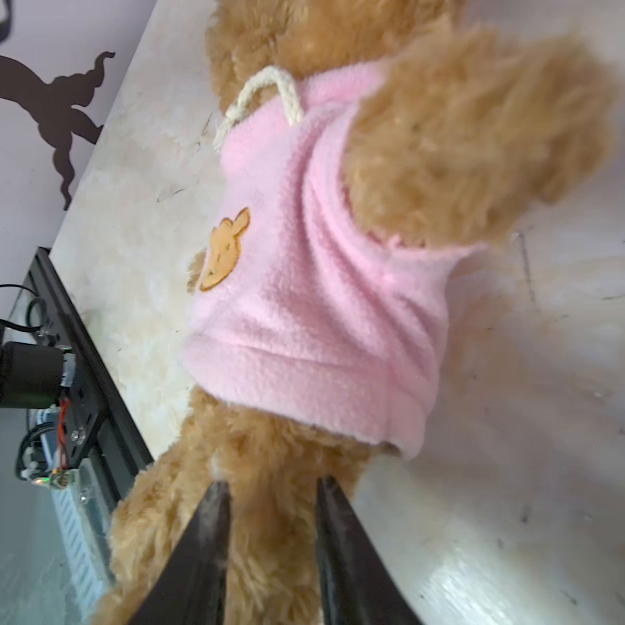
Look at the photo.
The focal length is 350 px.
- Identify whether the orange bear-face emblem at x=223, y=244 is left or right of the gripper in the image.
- Left, no doubt.
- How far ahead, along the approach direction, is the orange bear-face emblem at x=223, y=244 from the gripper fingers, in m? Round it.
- I'd say 0.07 m.
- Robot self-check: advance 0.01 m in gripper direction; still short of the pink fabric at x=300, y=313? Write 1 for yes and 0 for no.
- 1
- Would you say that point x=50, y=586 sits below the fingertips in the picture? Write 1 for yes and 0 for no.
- 1.
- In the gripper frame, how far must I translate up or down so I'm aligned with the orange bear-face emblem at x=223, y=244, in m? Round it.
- The gripper should go 0.04 m up.
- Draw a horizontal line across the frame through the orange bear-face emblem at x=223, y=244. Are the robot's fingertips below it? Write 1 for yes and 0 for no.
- 1.
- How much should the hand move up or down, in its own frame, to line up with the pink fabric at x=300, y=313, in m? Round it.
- Move the gripper 0.04 m up.
